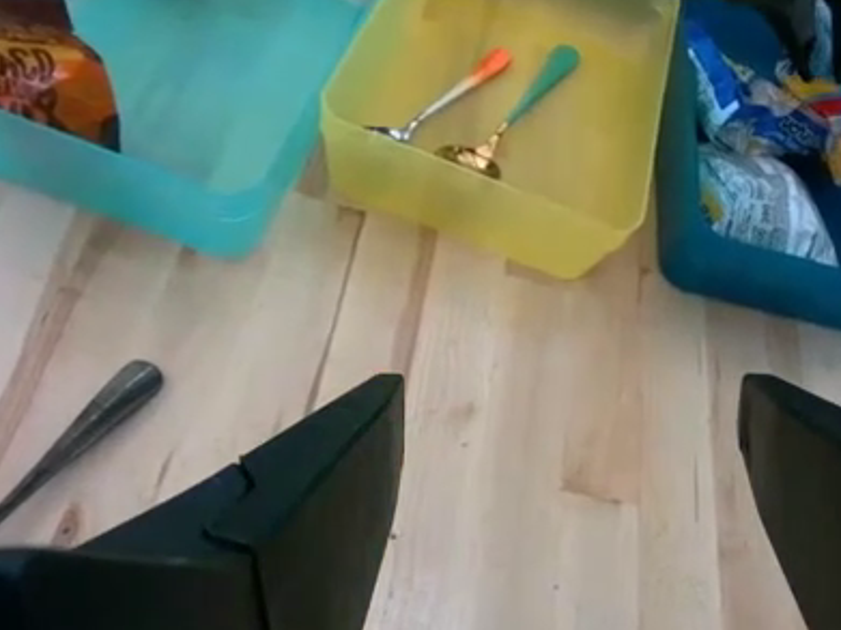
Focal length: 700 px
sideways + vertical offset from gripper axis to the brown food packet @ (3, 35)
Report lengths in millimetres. 229 mm left, then 53 mm up
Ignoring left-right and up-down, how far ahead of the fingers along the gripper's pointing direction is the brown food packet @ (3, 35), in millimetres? 214 mm
